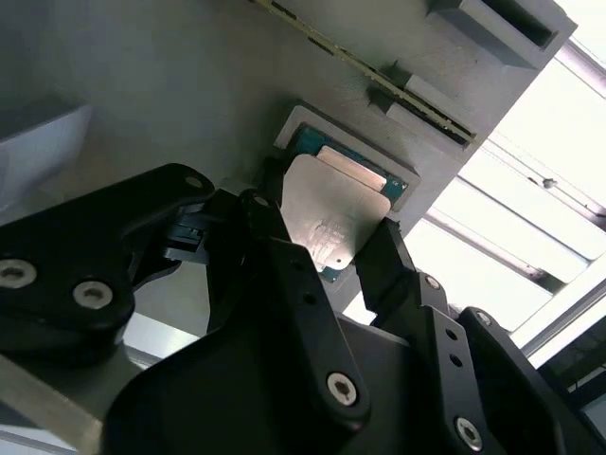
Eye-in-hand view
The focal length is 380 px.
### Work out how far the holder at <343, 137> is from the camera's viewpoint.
13.8 cm

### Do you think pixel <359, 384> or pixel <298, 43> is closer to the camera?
pixel <359, 384>

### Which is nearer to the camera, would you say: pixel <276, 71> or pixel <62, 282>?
pixel <62, 282>

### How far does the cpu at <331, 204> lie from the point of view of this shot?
14.0 cm

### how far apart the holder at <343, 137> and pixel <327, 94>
1.9 cm

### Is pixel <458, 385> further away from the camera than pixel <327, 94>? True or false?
false

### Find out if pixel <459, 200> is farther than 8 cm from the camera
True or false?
true

